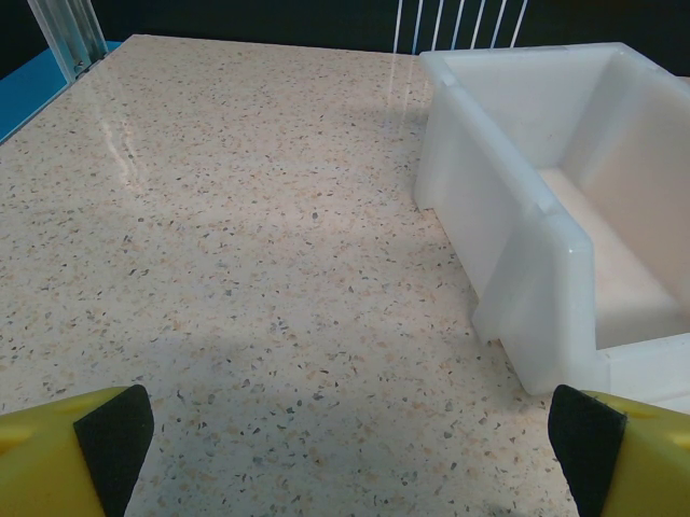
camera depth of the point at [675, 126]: 0.192 metres
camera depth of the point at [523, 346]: 0.159 metres
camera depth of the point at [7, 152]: 0.280 metres
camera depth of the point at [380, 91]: 0.355 metres
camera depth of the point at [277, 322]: 0.195 metres
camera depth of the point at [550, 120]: 0.252 metres
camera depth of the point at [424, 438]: 0.161 metres
